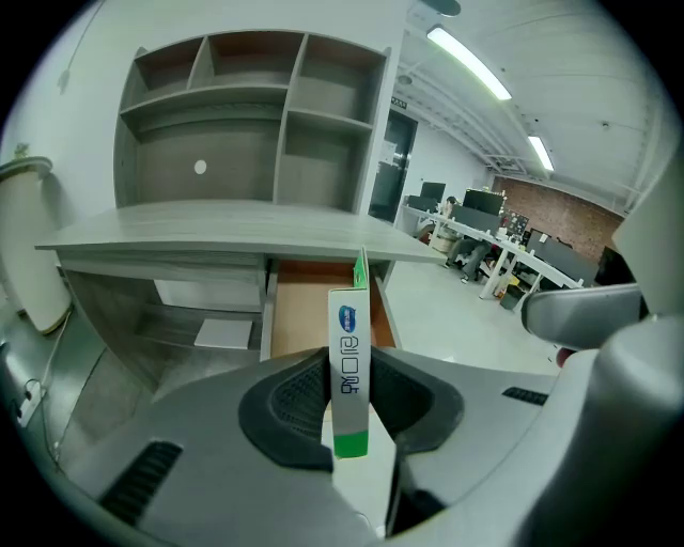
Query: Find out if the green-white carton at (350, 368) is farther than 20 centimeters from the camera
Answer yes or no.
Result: no
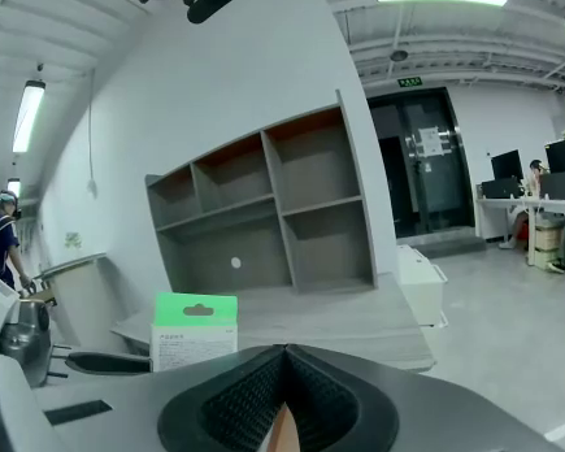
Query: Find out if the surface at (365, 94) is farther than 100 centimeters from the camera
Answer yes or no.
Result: yes
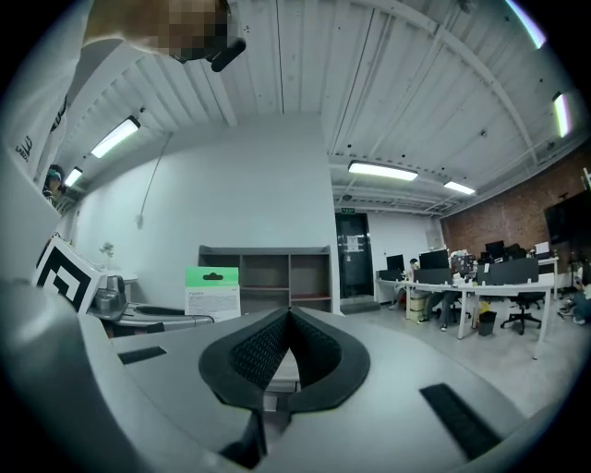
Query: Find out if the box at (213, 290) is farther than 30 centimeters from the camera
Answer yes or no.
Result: no
